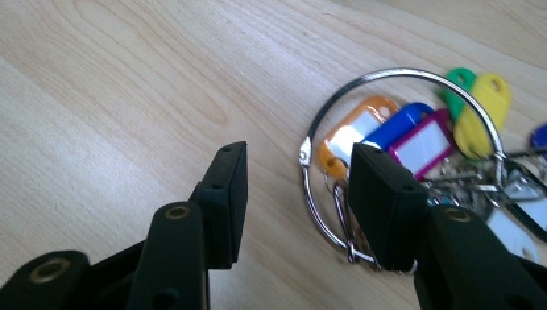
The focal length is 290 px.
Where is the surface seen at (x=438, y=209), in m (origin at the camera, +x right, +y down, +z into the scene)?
(0.041, 0.013, 0.070)

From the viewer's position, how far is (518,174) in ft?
0.439

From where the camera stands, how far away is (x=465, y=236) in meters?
0.061

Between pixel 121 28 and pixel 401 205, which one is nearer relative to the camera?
pixel 401 205

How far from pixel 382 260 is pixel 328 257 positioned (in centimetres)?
6.1

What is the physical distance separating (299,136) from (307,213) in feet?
0.122

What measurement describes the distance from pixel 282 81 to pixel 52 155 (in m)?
0.120

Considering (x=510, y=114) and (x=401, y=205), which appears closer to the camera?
(x=401, y=205)

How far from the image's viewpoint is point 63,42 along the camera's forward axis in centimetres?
14.7

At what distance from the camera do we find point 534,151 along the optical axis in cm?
13.7

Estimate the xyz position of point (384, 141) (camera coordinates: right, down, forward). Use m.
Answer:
(0.052, -0.006, 0.133)

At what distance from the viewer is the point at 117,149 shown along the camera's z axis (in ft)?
0.461

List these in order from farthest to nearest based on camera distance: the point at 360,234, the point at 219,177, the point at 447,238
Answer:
the point at 360,234 > the point at 219,177 > the point at 447,238

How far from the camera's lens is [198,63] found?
0.146 m

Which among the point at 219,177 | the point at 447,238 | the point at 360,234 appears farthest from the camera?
the point at 360,234

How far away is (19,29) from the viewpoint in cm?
14.7

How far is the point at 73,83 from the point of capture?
14.4 centimetres

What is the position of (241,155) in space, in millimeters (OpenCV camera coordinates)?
(-11, 0, 99)

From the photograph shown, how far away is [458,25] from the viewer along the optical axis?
0.149m

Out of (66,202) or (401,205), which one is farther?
(66,202)

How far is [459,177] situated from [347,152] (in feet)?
0.167

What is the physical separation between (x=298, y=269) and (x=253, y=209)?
3.5 centimetres

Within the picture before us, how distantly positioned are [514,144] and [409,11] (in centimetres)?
8.6
